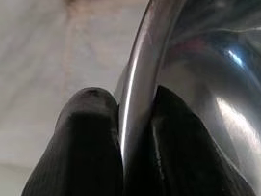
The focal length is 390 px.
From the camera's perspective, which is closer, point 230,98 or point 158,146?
point 158,146

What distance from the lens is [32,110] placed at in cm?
70.1

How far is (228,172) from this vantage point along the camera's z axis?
67mm

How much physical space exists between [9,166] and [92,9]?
1.075ft

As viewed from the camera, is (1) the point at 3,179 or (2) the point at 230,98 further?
(1) the point at 3,179

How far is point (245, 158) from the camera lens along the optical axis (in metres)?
0.186

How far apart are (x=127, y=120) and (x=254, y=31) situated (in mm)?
126

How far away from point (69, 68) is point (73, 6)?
0.403 feet

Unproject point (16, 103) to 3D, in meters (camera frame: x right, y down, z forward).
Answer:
(-0.207, 0.011, 0.700)

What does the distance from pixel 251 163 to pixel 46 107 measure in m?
0.555

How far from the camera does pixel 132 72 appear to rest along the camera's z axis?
77 mm

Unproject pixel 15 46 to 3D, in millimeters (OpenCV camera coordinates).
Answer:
(-215, -96, 717)

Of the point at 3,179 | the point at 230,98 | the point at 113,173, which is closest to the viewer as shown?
the point at 113,173

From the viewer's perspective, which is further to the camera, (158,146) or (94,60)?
(94,60)

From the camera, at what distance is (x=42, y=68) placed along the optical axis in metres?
0.712

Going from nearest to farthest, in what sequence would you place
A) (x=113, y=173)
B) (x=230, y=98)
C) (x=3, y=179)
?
(x=113, y=173) < (x=230, y=98) < (x=3, y=179)

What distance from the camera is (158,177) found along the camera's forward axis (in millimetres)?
67

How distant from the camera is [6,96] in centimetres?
70.0

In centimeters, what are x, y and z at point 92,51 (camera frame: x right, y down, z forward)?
(-7.2, -8.6, 72.3)

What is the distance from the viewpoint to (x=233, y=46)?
0.594 feet

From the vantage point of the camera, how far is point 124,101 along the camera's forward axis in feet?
0.249

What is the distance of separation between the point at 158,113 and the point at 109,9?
68.8 centimetres

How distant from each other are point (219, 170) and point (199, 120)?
1.1 cm
